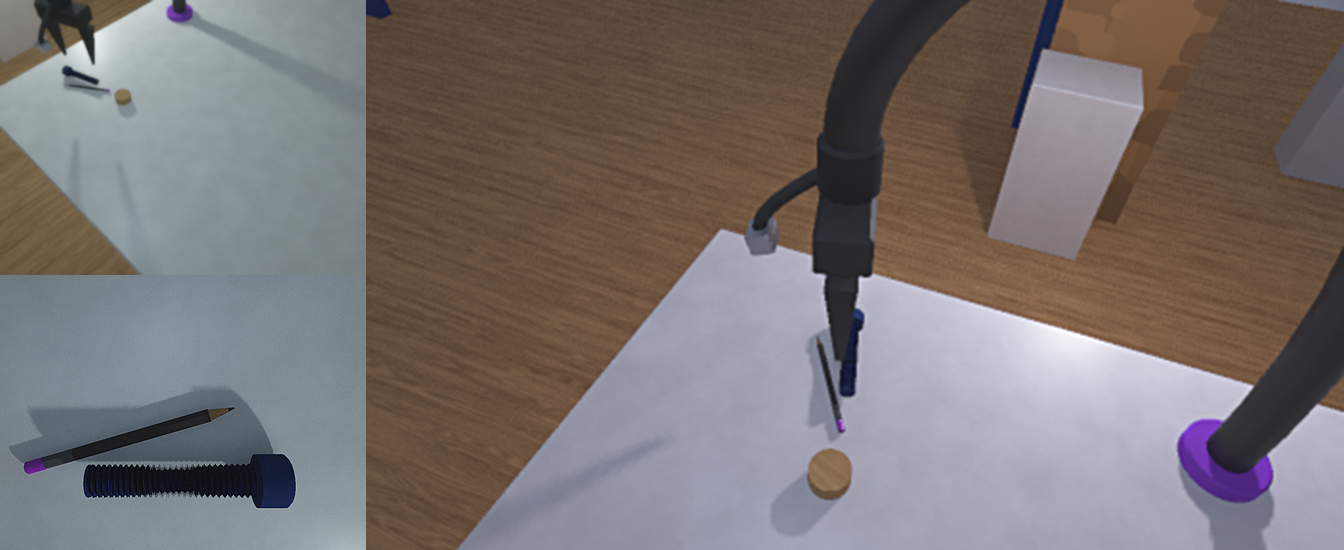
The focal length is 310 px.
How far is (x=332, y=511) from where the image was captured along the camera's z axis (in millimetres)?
211

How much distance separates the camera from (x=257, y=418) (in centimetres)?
19.2

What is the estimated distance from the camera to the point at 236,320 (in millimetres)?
175

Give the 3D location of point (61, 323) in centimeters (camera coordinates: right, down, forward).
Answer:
(-6.9, -5.0, 17.2)

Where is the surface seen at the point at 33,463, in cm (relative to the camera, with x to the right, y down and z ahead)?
(-9.3, 3.2, 18.7)

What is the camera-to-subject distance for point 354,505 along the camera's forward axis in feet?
0.691

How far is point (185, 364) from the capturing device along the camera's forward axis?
0.181m

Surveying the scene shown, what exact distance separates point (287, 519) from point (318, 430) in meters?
0.064

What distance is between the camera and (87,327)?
0.567ft

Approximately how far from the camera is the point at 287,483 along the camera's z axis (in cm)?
17.1

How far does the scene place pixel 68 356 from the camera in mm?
177

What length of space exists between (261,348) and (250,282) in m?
0.036

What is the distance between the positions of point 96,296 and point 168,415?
0.260ft

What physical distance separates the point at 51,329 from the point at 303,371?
147 millimetres

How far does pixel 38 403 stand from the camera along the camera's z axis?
184 mm

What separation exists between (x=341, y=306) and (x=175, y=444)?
12.2cm

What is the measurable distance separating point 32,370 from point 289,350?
150 mm

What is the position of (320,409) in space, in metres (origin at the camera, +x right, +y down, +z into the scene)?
(0.082, -0.002, 0.191)
